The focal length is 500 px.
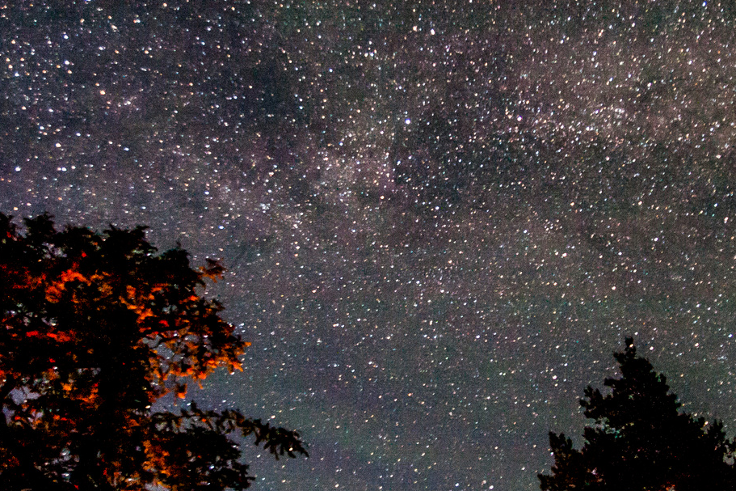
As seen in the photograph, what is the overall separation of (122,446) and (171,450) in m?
0.65

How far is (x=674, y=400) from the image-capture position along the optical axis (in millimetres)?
17583

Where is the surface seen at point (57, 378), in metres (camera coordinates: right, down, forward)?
(-4.32, 1.96, 8.00)

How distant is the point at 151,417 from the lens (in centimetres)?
820

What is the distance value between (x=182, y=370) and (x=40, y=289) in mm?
2211

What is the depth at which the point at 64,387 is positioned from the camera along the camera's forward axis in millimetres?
8036

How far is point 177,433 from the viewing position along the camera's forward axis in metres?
8.21

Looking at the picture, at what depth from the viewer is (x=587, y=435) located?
17.3m

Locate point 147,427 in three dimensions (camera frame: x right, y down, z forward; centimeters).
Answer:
(-320, 279, 811)

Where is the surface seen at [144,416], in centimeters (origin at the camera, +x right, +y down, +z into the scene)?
(-328, 266, 822)

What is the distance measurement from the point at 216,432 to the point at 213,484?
79 centimetres

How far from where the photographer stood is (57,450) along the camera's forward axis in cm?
766

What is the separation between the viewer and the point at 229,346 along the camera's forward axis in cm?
838

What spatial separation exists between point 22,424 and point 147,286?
2297 mm

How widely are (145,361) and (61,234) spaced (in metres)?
2.14

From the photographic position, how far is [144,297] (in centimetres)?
814

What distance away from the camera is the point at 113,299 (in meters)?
8.02
